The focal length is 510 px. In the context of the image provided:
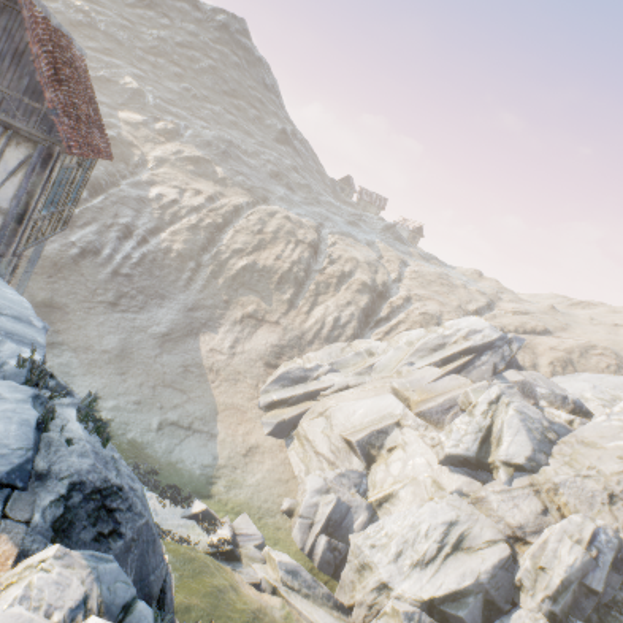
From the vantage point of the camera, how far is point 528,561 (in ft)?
69.3

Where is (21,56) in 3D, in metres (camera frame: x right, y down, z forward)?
(-6.67, -5.87, 10.63)

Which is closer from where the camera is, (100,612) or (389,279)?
(100,612)

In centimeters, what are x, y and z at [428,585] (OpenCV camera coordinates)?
(424, 984, 2053)

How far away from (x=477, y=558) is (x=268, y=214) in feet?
130

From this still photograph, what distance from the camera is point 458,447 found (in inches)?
1048

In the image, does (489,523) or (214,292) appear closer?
(489,523)

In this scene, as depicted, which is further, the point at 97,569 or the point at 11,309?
the point at 11,309

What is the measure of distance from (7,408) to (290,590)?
17584 mm

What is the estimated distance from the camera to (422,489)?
2600 cm

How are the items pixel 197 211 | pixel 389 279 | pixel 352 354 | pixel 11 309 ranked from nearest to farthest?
pixel 11 309, pixel 352 354, pixel 197 211, pixel 389 279

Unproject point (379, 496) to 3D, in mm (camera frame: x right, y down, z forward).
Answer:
(3199, 8661, 26159)

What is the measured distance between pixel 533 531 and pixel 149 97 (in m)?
68.0

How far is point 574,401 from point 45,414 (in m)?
29.2

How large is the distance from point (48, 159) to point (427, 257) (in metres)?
68.6

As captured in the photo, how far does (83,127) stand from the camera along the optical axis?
13.5 metres

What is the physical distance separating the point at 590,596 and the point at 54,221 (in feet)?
73.8

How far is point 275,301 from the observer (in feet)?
141

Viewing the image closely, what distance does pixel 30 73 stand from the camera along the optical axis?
10780mm

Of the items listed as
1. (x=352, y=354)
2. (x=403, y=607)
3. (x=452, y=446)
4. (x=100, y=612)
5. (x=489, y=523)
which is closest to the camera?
(x=100, y=612)

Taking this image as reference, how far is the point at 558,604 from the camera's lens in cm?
1986

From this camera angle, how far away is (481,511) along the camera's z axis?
24068mm

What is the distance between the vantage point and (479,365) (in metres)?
32.7
